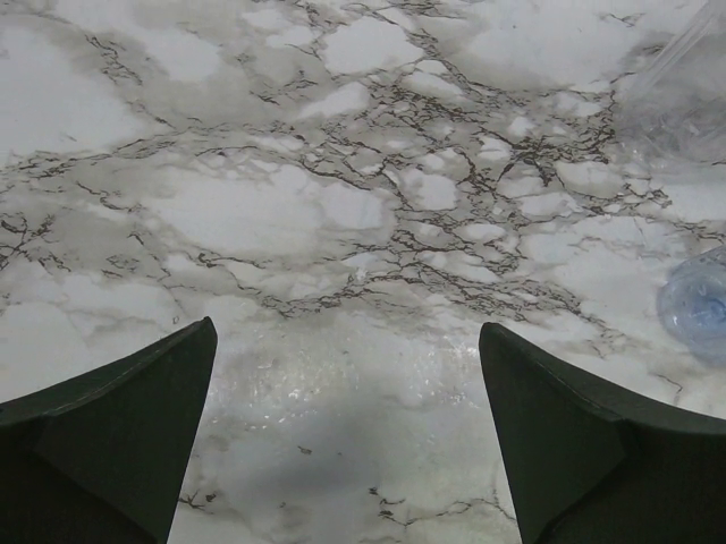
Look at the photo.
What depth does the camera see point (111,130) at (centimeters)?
22.0
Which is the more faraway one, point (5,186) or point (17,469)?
point (5,186)
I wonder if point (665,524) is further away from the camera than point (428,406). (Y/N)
N
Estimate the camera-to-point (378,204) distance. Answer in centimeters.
22.6
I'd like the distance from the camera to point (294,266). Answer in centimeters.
21.1
